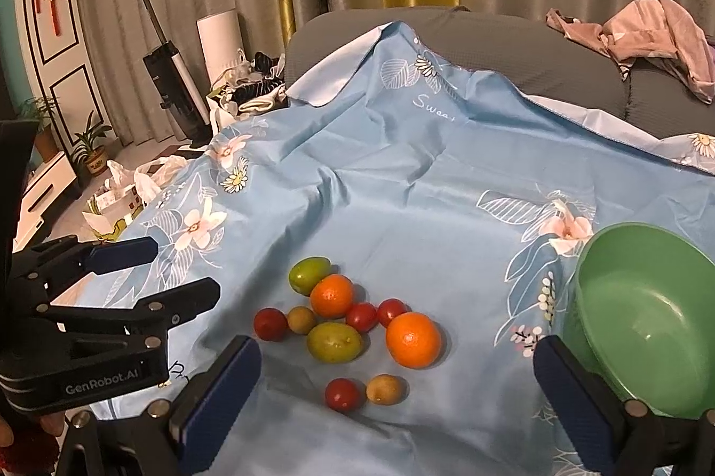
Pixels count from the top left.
> Which direction, right or left in the image, do you nudge the vacuum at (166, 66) to move it farther from the orange at (412, 338)?
left
> Which fits the blank to make this false, farther from or closer to: 'the orange at (412, 338) is ___ the camera than the vacuum'?
farther from
> If a robot wrongly reported which side of the orange at (412, 338) the vacuum is on, what did it report, left or right?
right
> If the camera wanted to lean toward the round green plastic bowl at (655, 319), which way would it lean, left or right?
right
> After exchanging the positions of the vacuum and the orange at (412, 338), would the camera see the orange at (412, 338) as the nearer of the two?
no
